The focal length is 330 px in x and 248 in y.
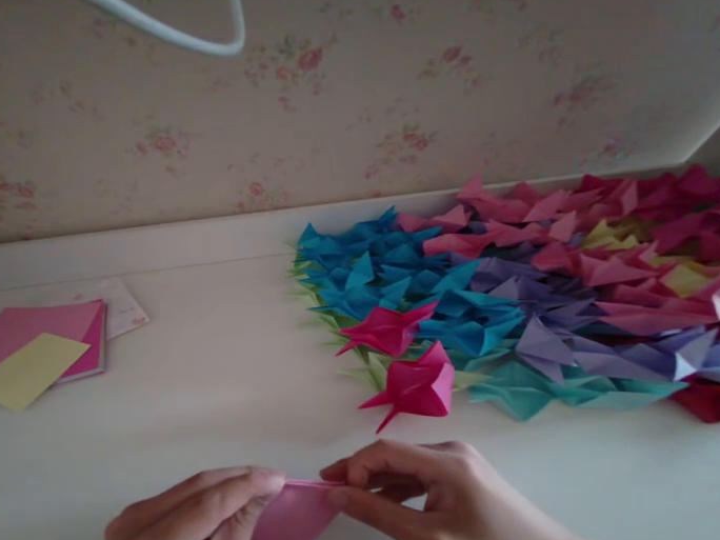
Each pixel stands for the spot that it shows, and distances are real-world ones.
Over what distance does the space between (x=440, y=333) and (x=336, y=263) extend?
0.621 ft

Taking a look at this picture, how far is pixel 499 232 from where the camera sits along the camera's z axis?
0.477 metres

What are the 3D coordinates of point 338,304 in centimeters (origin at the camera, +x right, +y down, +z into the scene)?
(-2.6, 5.1, 37.2)

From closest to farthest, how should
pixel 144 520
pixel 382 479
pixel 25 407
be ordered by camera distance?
1. pixel 144 520
2. pixel 382 479
3. pixel 25 407

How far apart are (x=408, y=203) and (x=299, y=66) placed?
26.0 centimetres

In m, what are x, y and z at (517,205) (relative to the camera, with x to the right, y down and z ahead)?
(0.201, -0.111, 0.522)

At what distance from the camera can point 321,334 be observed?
0.388 meters

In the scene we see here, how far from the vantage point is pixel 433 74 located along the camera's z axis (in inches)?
17.77

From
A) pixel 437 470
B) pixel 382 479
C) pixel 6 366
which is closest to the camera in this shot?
pixel 437 470

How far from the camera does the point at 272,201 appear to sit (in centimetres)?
50.5

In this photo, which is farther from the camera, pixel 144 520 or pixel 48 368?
pixel 48 368

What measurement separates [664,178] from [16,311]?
3.098 ft

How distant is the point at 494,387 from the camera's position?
0.323 m

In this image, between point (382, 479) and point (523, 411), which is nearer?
point (382, 479)

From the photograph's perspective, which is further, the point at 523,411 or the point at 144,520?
the point at 523,411

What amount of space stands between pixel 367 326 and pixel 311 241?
203mm

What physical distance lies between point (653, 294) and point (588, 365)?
130 mm

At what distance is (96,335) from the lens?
13.38 inches

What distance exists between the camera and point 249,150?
0.440 m

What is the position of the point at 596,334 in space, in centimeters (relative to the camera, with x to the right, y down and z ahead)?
(22.9, 8.9, 39.1)

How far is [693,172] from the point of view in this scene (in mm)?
588

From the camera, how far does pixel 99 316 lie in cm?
36.7

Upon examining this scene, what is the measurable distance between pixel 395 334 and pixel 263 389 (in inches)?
6.04
